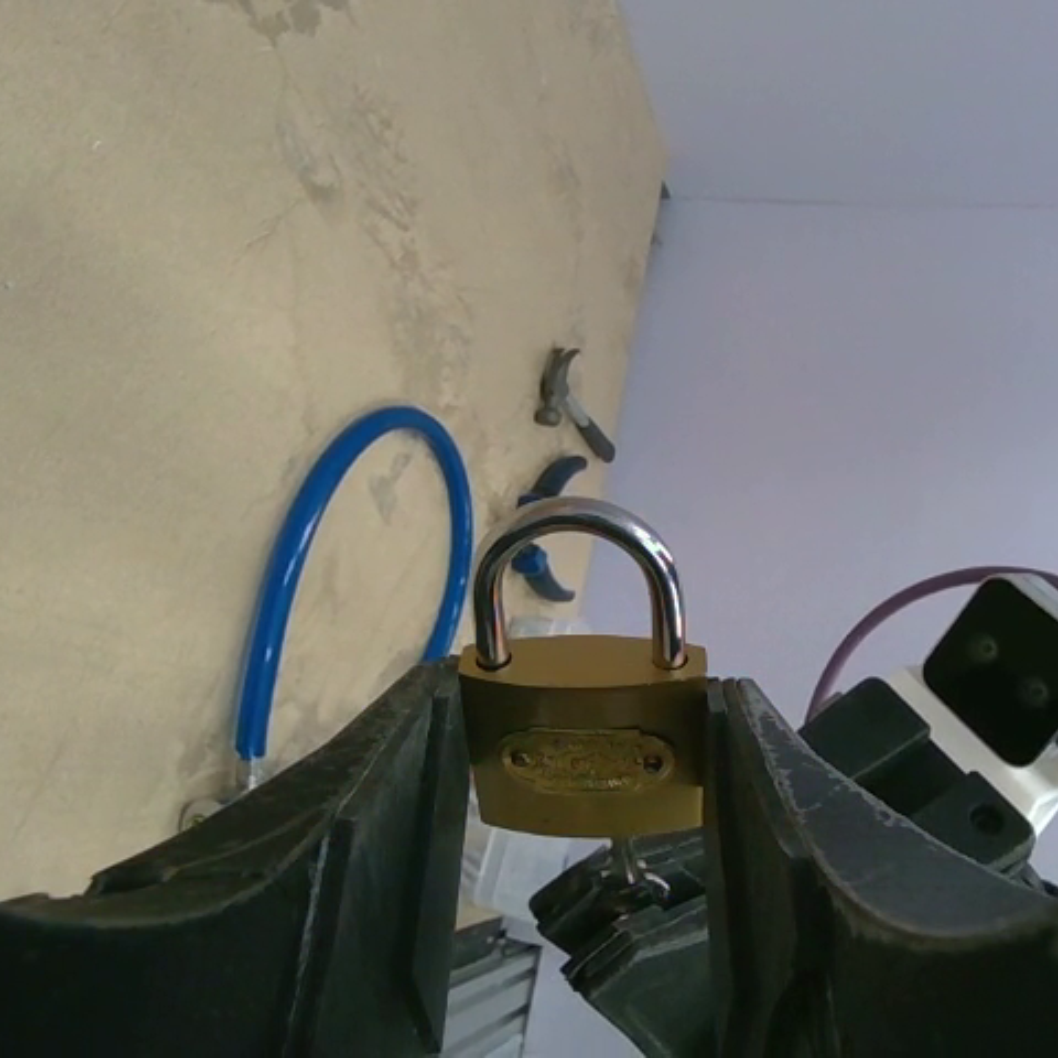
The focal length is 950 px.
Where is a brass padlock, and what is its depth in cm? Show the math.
Position in the image: (583, 704)
Edges: (581, 499), (581, 836)
Span in the image = 836 − 499 = 337 px
Actual span ≈ 5.0 cm
Distance from the camera = focal length × actual span ÷ span in the image = 950 × 5.0 ÷ 337 = 14.1 cm
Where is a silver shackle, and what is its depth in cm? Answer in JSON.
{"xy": [569, 512], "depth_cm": 12.7}
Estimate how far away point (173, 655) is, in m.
0.36
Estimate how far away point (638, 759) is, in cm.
13.4
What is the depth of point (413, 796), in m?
0.10
